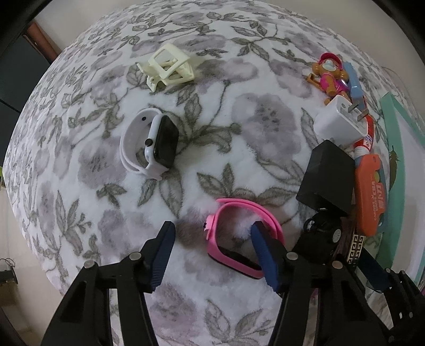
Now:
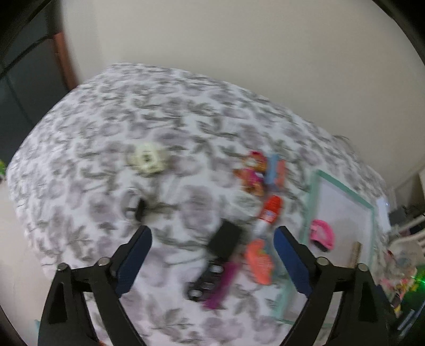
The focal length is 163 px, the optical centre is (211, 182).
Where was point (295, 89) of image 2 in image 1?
out of view
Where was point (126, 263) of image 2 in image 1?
on the gripper
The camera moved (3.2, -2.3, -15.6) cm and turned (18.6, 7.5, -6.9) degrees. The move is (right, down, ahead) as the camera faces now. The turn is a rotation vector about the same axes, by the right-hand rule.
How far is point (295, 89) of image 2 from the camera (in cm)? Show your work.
In image 1: out of view, so can't triangulate
Depth by eye: about 38.5 cm
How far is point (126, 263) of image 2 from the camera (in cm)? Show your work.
In image 1: it moves with the camera, so can't triangulate
Depth by eye: about 7.1 cm
